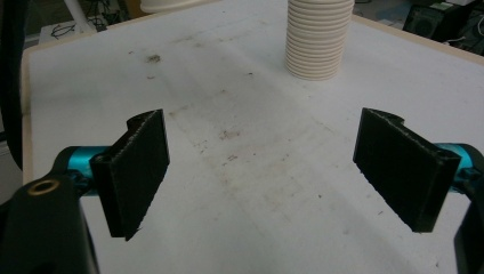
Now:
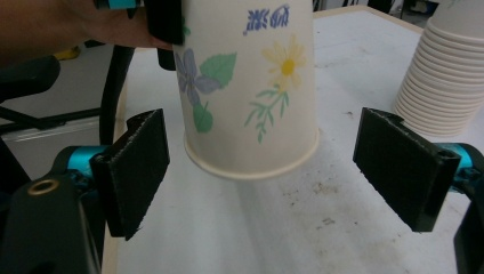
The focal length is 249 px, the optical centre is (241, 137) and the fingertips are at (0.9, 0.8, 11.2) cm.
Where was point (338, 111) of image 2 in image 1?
[240, 74]
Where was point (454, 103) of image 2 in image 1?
[324, 49]
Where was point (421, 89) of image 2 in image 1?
[299, 42]
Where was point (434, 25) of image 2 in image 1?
out of view
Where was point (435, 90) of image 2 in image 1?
[308, 41]
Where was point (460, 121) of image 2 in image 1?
[333, 63]
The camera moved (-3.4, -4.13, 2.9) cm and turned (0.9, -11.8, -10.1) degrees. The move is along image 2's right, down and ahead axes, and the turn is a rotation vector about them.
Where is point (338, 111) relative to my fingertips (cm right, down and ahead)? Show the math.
Match in image 1: (240, 74)
Lens distortion: small
With the camera's turn undone = (240, 74) rotated by (-0.9, 11.8, 10.1) degrees = (303, 82)
Disparity in x = 303 - 338 = -35 px
Pixels from centre = 303 - 241 = 62 px
Depth = (focal length · move right - pixels from centre · move ahead) / disparity = (249 · (-3.4) - 62 · 2.9) / (-35) = (-846.6 - 179.8) / (-35) = -1026.4 / (-35) = 29.3 cm
Right of the camera = (x - centre x) · depth / focal length = (338 - 241) · 29.3 / 249 = 11.4 cm
Down from the camera = (y - centre y) · depth / focal length = (111 - 137) · 29.3 / 249 = -3.1 cm
Offset = (right, down, depth) - fingertips = (11.4, -3.1, 29.3) - (0.9, 0.8, 11.2) = (10.5, -3.9, 18.1) cm
Would the fingertips close on that exact spot? no
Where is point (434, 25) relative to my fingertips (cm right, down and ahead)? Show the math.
Match in image 1: out of view, so can't triangulate
Estimated depth ≈ 21.6 cm
Right of the camera ≈ 17.0 cm
Down from the camera ≈ -9.8 cm
Offset = (right, down, depth) - fingertips = (17.0, -9.8, 21.6) - (0.9, 0.8, 11.2) = (16.1, -10.6, 10.4) cm
Would the fingertips close on that exact spot? no
